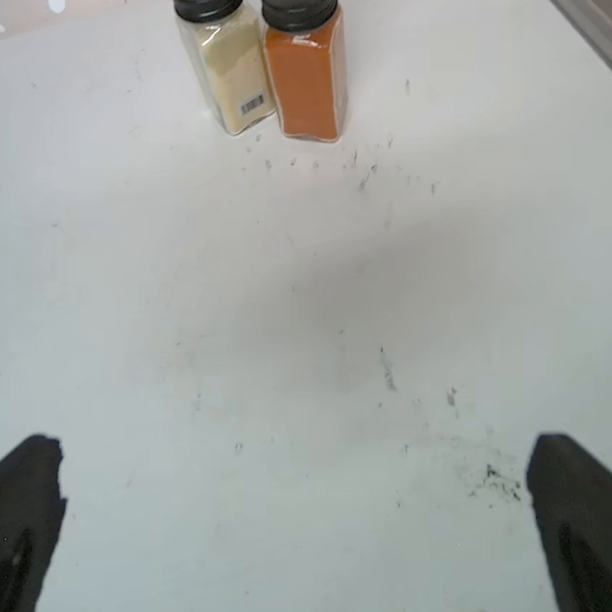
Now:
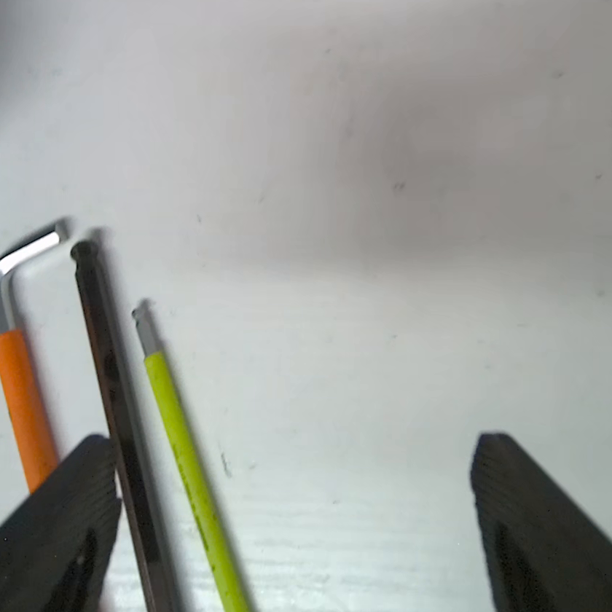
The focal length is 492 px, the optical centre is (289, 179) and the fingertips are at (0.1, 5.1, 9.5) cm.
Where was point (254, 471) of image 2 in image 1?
out of view
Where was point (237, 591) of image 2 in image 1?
out of view
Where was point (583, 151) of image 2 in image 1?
[365, 387]
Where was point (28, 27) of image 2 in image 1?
out of view
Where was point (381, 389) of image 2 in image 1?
out of view
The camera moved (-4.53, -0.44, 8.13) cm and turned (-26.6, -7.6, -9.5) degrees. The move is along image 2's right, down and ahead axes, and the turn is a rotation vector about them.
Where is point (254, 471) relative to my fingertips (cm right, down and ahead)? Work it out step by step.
Same point in image 1: out of view, so can't triangulate
Depth by eye: about 19.1 cm
Right of the camera: about -1.4 cm
Down from the camera: about 10.6 cm
Offset = (right, down, depth) - fingertips = (-1.4, 10.6, 19.1) - (0.1, 5.1, 9.5) = (-1.5, 5.5, 9.6) cm
Between the fingers? no
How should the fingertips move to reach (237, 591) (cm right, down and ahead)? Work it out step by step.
Same point in image 1: out of view, so can't triangulate
Depth by eye: about 18.2 cm
Right of the camera: about -2.0 cm
Down from the camera: about 14.3 cm
Offset = (right, down, depth) - fingertips = (-2.0, 14.3, 18.2) - (0.1, 5.1, 9.5) = (-2.1, 9.2, 8.7) cm
Between the fingers? no
